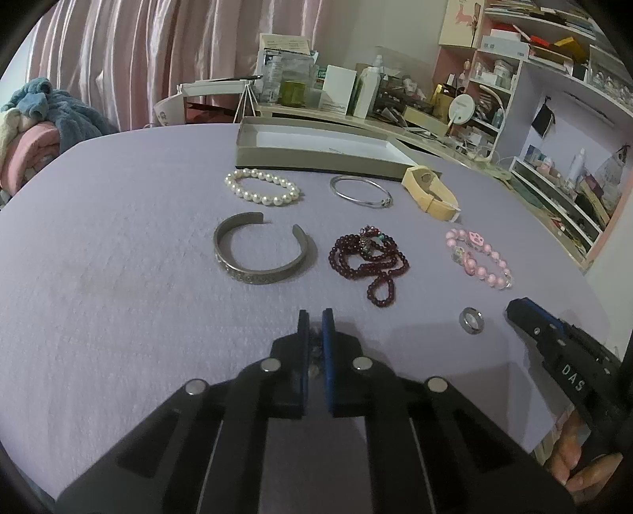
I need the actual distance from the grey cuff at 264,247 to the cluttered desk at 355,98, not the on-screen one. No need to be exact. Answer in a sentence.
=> The direct distance between the grey cuff at 264,247 and the cluttered desk at 355,98 works out to 0.89 metres.
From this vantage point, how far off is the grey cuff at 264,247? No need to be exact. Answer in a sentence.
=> The depth of the grey cuff at 264,247 is 0.17 metres.
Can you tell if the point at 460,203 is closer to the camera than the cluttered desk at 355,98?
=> yep
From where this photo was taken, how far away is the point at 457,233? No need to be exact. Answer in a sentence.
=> The point at 457,233 is at a depth of 0.23 metres.
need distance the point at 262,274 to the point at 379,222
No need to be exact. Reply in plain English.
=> Straight-line distance, the point at 262,274 to the point at 379,222: 0.13 metres.
